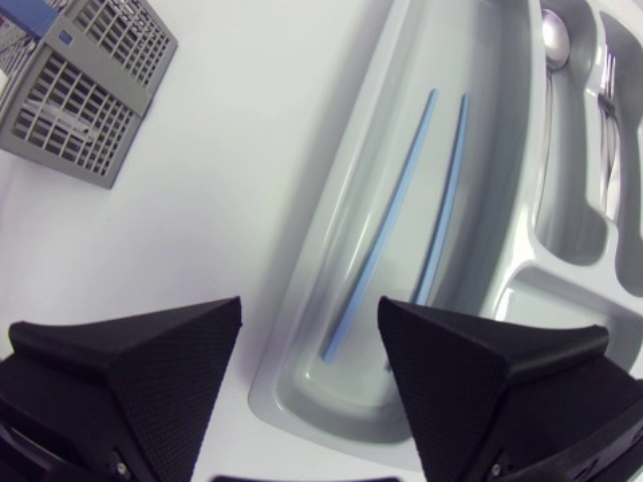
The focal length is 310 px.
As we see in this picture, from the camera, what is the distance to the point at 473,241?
0.150 metres

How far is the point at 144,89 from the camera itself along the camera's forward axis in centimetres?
17.6

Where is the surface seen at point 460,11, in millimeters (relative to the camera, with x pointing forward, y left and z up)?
(176, -115, 184)

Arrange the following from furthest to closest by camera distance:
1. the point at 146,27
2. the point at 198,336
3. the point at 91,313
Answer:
the point at 91,313 → the point at 146,27 → the point at 198,336

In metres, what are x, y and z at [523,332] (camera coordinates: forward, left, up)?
(0.057, -0.047, -0.022)

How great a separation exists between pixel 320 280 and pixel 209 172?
0.352 feet

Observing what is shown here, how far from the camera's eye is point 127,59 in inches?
5.93

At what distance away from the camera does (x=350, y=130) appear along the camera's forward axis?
0.416 feet

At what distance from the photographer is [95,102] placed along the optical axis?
0.143 meters

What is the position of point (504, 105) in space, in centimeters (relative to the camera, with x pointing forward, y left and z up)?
(15.0, -11.4, 8.2)

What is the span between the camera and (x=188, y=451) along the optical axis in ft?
0.213

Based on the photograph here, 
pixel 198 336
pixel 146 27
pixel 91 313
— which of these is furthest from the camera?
pixel 91 313

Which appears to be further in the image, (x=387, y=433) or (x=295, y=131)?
(x=295, y=131)

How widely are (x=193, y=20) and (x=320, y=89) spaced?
15.8 centimetres

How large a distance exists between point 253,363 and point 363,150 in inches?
5.26

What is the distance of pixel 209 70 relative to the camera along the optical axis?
197mm

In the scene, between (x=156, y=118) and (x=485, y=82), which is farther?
(x=156, y=118)

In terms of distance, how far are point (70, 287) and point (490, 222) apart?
1.010 ft

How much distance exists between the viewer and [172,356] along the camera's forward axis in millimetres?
61

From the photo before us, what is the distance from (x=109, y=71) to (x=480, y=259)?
0.792 ft

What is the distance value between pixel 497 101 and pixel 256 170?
0.540ft

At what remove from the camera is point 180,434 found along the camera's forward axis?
6.2cm

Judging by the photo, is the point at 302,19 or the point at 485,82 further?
the point at 302,19
